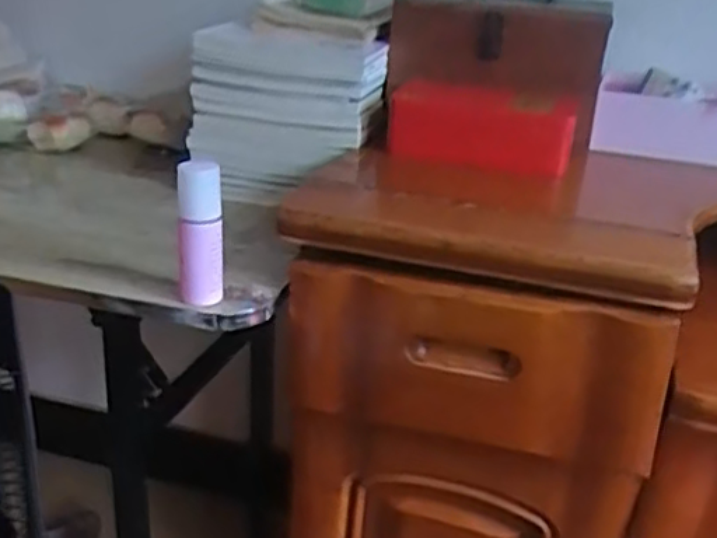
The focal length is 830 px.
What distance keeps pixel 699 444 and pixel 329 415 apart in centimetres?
35.0

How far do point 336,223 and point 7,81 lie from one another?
2.418 feet

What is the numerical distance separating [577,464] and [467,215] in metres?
0.260

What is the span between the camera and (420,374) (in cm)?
80.0

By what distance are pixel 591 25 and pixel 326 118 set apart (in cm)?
36.5

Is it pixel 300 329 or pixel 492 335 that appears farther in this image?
pixel 300 329

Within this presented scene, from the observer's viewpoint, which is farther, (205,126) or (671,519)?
(205,126)

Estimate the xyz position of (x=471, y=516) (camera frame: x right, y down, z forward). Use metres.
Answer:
(0.119, 0.262, 0.889)

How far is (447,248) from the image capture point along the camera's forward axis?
0.760m

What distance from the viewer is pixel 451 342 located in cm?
77.0

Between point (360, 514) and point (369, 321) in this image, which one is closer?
point (369, 321)

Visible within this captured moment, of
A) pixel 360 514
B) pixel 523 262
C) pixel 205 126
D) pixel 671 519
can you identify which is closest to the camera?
pixel 523 262

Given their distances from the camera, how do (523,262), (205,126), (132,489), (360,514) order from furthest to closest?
(132,489) → (205,126) → (360,514) → (523,262)

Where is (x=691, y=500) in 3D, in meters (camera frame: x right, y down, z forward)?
(0.316, 0.220, 0.806)

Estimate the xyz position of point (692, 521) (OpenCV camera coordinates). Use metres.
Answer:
(0.320, 0.243, 0.814)

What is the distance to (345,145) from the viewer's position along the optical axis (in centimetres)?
101.3

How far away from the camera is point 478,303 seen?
735 millimetres

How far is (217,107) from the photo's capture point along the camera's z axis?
3.384 feet

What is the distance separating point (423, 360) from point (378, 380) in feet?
0.177

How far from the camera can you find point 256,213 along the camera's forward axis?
1074mm

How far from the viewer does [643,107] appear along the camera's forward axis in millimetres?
1090

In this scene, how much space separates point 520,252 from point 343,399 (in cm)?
23.4

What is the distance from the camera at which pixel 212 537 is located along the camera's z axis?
1.496 m
